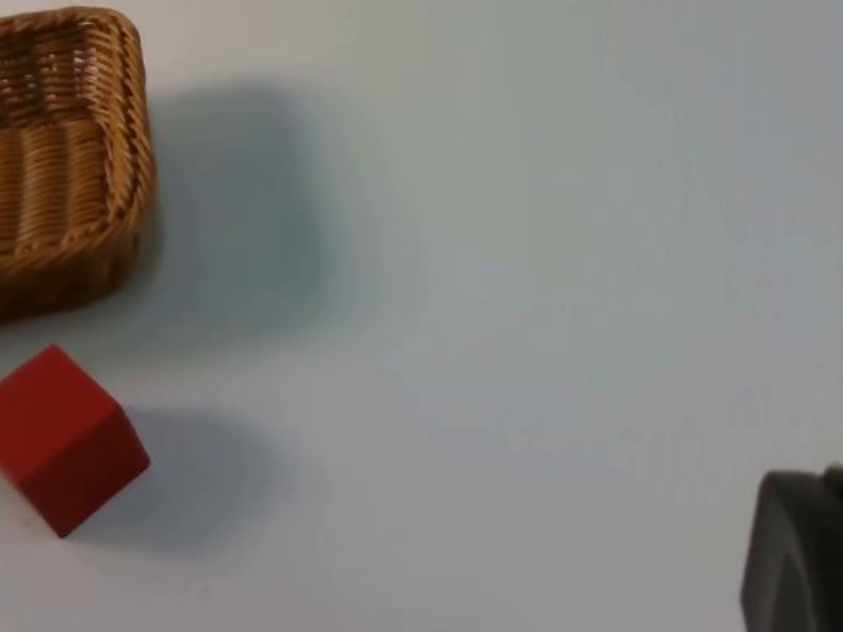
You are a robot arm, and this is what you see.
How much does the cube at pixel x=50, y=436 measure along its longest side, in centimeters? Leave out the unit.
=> 6.8
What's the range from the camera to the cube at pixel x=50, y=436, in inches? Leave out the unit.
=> 15.5
